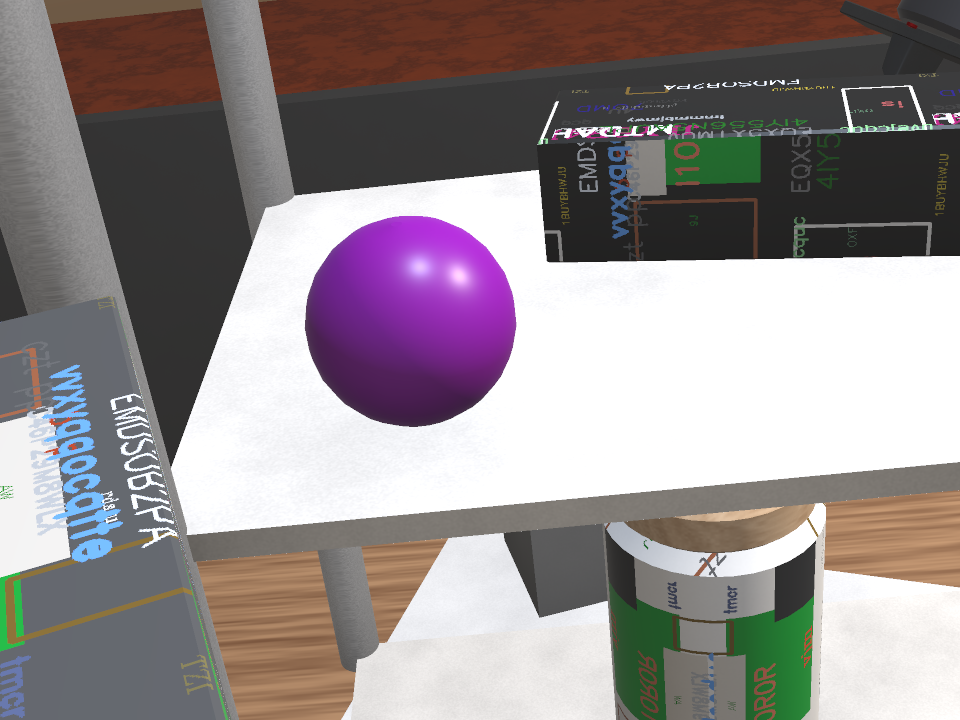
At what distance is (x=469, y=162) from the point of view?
2.463 ft

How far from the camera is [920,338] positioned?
0.958ft

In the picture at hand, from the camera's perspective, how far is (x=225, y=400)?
301mm

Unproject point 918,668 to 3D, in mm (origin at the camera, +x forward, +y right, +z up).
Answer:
(471, 167, -117)

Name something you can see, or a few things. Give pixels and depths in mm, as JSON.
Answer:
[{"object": "ball", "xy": [410, 321], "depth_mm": 252}]

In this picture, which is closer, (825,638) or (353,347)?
(353,347)

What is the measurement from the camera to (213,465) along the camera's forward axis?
276 mm

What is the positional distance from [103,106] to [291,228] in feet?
11.35

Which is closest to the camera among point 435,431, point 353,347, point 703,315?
point 353,347

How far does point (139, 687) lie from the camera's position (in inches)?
4.73

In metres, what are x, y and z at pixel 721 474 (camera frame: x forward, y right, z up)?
(0.252, 0.049, -0.023)

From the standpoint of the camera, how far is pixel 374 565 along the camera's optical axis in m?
0.57

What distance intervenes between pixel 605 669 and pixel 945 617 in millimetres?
138

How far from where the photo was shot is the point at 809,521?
37.4 centimetres

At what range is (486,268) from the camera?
26.3 centimetres

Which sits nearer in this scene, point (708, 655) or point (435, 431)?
point (435, 431)

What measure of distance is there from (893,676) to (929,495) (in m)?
0.13

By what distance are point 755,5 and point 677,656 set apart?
3746 mm
